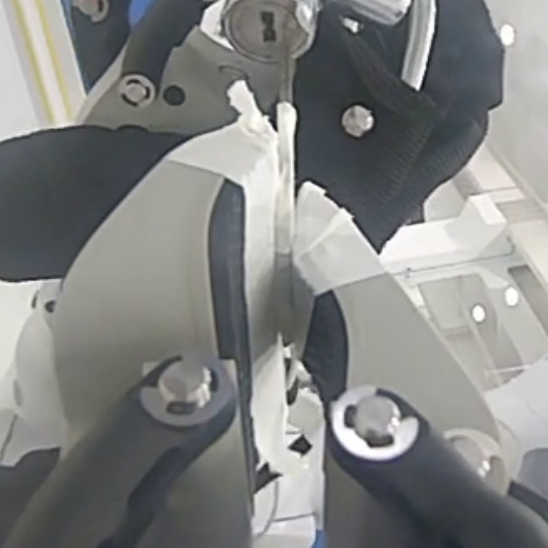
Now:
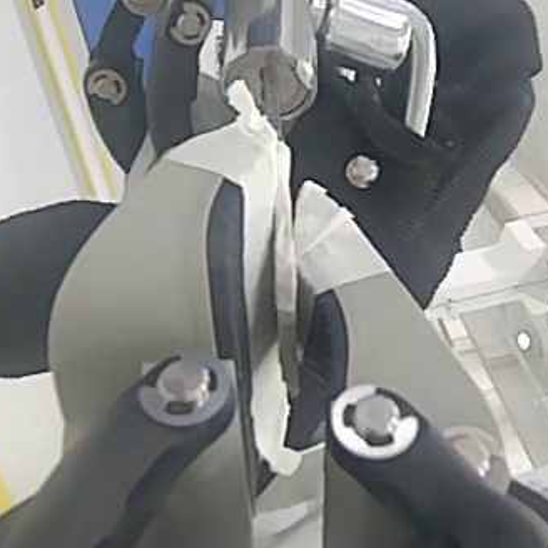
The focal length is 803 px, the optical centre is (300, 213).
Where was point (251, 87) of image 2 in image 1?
moved
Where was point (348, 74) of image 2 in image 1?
moved
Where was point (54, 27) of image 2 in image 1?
out of view
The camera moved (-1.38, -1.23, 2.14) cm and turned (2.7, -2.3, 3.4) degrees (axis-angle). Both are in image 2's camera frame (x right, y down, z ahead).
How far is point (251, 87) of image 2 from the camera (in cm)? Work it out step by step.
Match in image 1: it moved, so can't triangulate
Estimated depth ~ 15.1 cm
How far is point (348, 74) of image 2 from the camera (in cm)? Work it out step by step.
Match in image 1: it moved, so can't triangulate
Estimated depth ~ 18.0 cm
